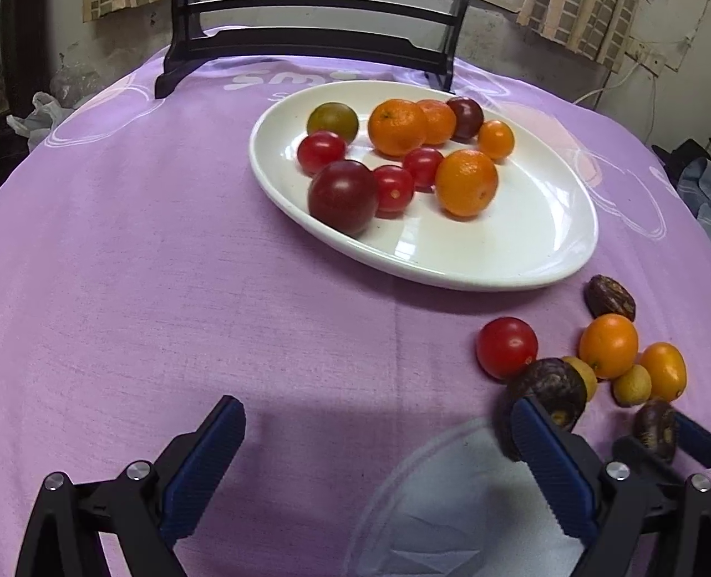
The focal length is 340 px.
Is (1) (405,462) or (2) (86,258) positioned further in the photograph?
(2) (86,258)

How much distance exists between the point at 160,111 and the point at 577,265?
1.301 ft

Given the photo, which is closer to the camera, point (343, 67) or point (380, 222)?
point (380, 222)

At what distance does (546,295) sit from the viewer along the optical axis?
19.5cm

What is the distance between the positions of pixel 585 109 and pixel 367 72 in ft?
1.317

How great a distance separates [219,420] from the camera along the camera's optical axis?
95mm

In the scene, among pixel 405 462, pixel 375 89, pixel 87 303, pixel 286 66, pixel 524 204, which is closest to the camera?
pixel 405 462

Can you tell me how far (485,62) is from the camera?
0.830m

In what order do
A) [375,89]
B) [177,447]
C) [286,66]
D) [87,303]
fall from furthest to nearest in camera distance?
[286,66], [375,89], [87,303], [177,447]

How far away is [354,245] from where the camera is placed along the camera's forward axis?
0.148 meters

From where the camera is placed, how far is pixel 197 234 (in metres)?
0.190

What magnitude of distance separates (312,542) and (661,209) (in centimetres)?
49.4

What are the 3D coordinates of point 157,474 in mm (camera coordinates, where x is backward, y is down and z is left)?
(-66, 46, 51)

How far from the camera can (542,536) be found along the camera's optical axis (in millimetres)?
109

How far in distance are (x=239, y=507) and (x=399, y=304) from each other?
0.125m

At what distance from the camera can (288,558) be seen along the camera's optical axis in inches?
3.97

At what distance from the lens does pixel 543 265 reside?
18.9cm

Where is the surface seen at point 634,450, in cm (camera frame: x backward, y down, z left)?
(-10.4, 7.4, -12.8)

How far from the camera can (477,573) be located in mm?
99

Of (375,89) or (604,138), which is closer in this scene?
(375,89)

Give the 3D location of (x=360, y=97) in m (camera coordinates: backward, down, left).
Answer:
(-0.284, -0.179, -0.002)

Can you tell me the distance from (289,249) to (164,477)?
0.142m

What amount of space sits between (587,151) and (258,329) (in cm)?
43.0
